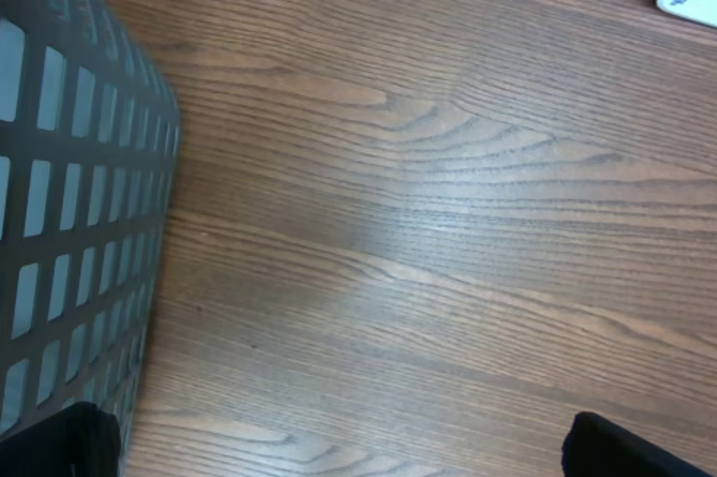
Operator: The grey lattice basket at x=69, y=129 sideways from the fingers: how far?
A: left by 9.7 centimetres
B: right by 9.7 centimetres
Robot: A
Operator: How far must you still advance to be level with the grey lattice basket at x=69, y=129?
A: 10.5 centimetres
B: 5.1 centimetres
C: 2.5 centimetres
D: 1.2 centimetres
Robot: A
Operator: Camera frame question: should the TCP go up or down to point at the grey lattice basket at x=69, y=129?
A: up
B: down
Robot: A
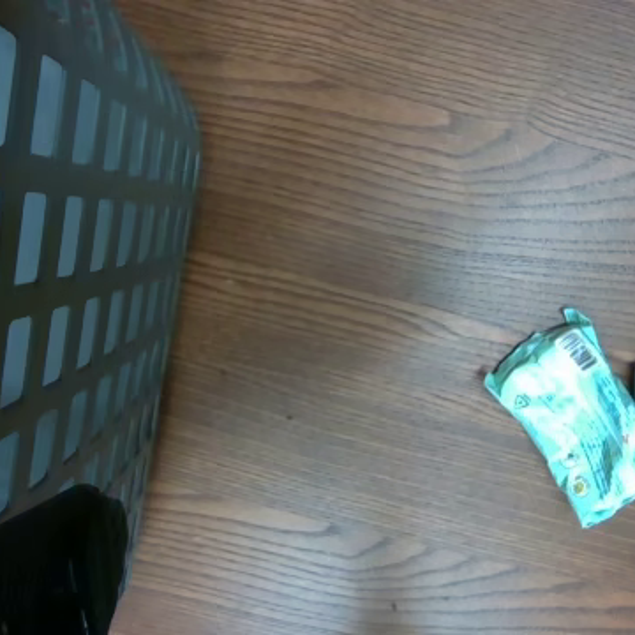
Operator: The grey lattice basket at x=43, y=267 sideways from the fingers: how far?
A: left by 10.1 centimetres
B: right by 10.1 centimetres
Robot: A
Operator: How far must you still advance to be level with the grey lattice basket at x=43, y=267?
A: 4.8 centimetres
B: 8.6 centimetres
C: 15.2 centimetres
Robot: B
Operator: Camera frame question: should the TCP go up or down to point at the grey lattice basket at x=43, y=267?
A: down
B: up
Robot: B
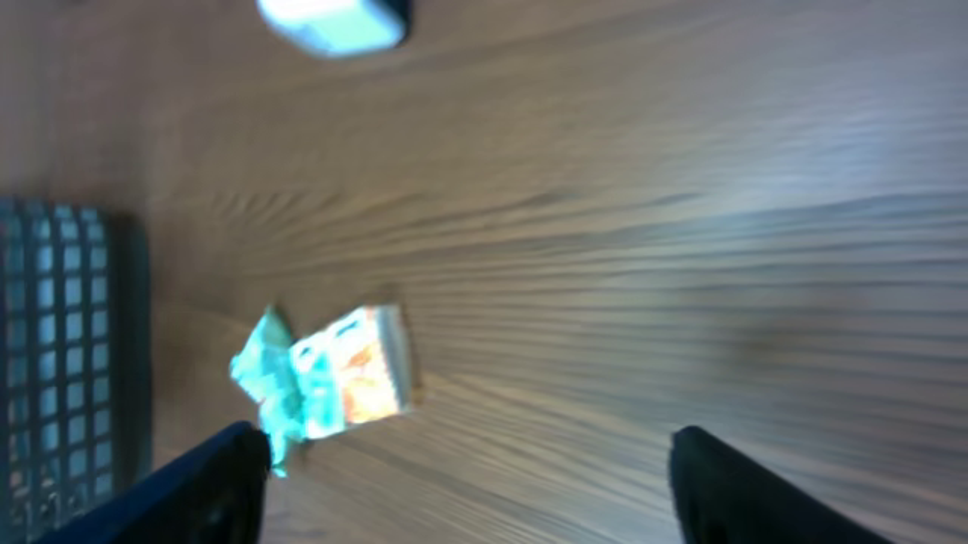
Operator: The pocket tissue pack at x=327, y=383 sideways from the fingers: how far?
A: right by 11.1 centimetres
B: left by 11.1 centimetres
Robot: B
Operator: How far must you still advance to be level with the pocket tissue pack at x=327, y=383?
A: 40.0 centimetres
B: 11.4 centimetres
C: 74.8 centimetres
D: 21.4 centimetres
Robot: D
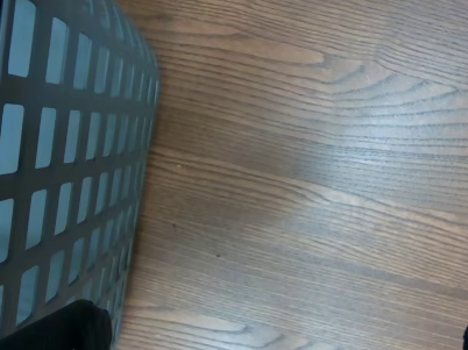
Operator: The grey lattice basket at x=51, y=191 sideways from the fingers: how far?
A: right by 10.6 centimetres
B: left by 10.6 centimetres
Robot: B
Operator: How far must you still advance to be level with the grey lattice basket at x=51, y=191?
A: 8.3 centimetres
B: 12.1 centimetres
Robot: A
